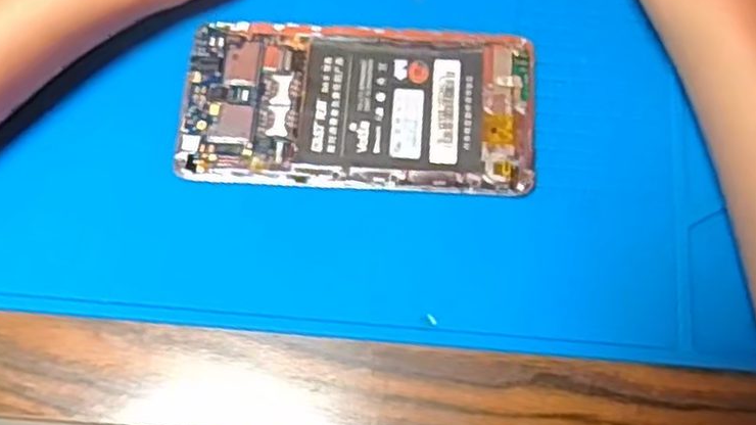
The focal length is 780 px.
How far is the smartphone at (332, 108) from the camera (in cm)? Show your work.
Opposite edges: (181, 99), (535, 117)
Physical span across the view: about 14.4 cm
Apparent span = sqrt((535 - 181)^2 + (117 - 99)^2) = 354 px
Depth = focal length * physical span / apparent span = 780 * 14.4 / 354 = 31.7 cm
